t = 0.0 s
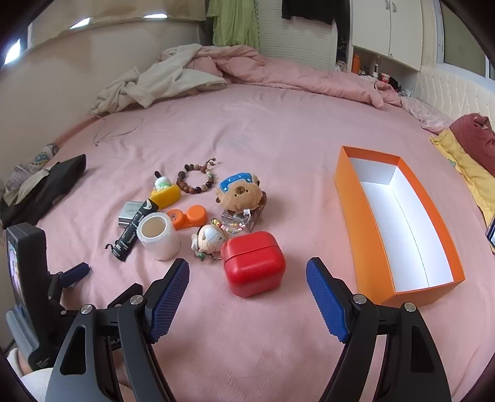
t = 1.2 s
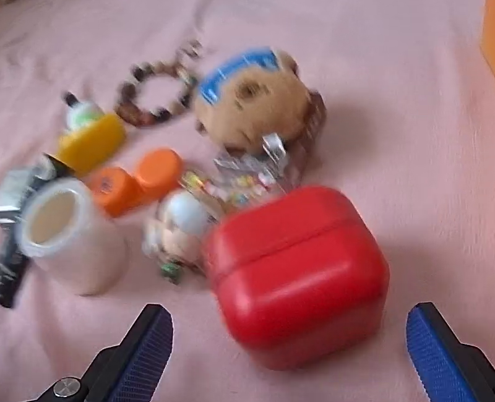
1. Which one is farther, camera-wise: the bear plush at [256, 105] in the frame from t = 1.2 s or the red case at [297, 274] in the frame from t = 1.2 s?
The bear plush, I'd say.
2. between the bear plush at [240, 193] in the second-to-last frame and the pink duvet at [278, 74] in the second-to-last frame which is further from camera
The more distant is the pink duvet.
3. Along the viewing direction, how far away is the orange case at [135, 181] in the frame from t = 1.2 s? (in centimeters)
20 cm or so.
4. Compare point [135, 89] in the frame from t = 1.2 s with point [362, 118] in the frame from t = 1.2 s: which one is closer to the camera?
Pretty sure it's point [362, 118] in the frame from t = 1.2 s.
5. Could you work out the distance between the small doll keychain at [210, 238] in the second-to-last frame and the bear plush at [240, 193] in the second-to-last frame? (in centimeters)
About 6 cm.
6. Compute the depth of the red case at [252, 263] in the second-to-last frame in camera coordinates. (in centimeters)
Close to 15 cm.
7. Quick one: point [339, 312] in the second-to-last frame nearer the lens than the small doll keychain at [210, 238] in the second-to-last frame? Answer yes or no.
yes
